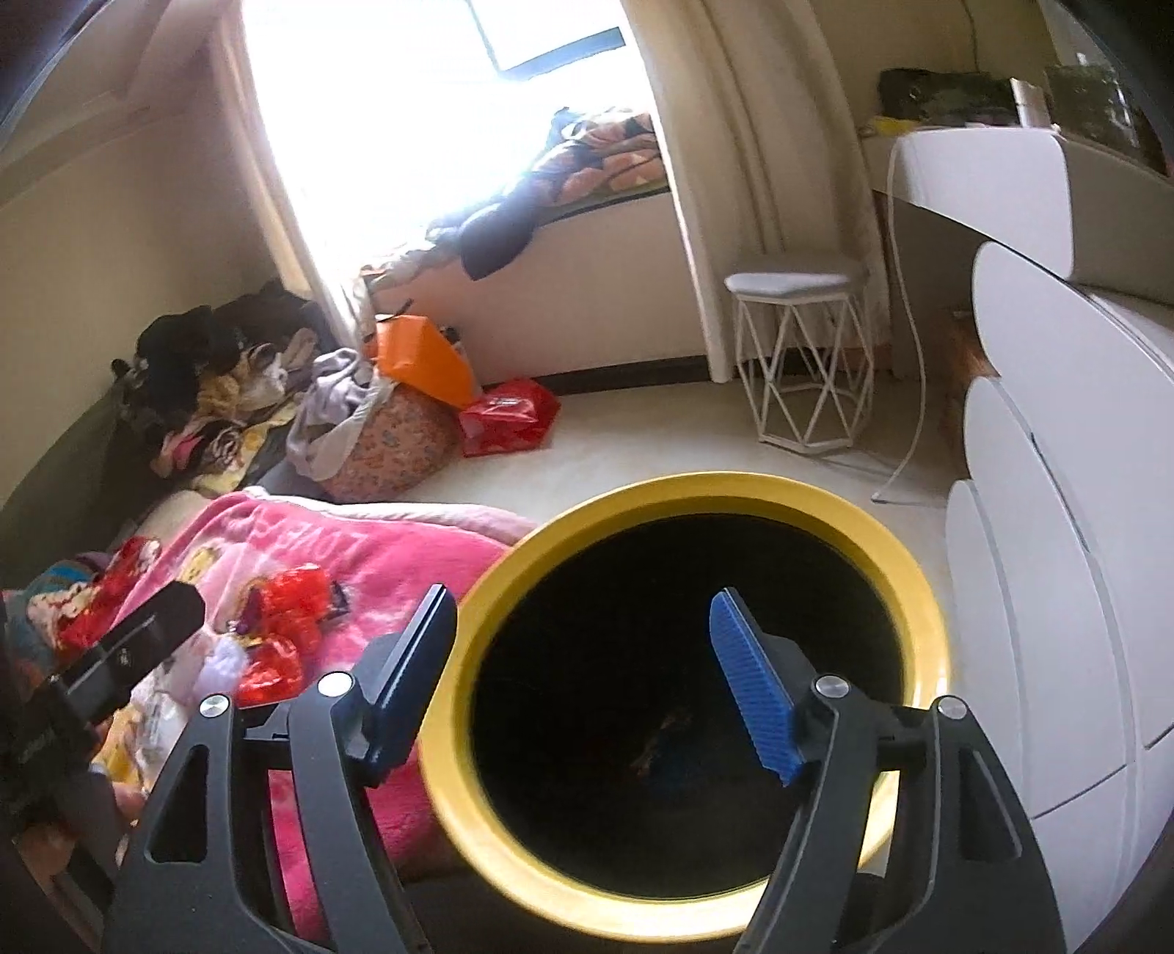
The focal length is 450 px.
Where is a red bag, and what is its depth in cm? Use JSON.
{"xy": [511, 415], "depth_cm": 149.3}
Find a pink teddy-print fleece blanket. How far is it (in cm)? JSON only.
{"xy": [385, 558], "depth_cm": 37.4}
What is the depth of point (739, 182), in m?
0.912
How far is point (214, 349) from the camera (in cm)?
123.8
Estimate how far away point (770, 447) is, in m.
1.095
